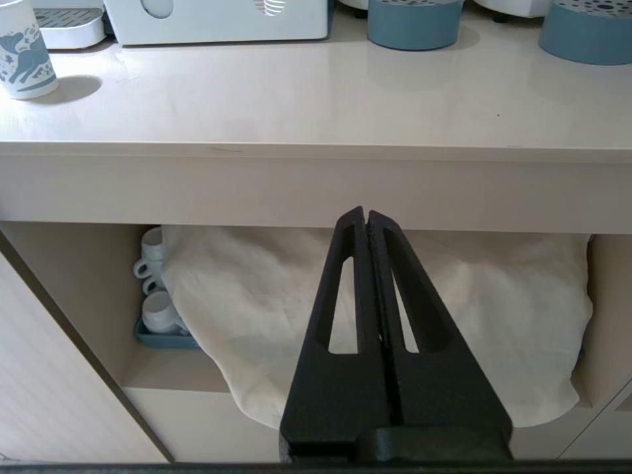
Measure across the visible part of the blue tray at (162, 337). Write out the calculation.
Physical size ≈ 11.0 cm
Opposite edges: (135, 328), (192, 348)
Size in the image = √((192 − 135)² + (348 − 328)²) = 60 px
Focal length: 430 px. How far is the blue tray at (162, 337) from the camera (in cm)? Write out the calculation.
Depth = focal length × physical size ÷ size in the image = 430 × 11.0 ÷ 60 = 78.8 cm
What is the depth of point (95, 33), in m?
0.56
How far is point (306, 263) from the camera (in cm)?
68.8
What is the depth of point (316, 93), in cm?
45.2
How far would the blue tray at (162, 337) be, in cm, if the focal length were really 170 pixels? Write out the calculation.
Depth = focal length × physical size ÷ size in the image = 170 × 11.0 ÷ 60 = 31.2 cm
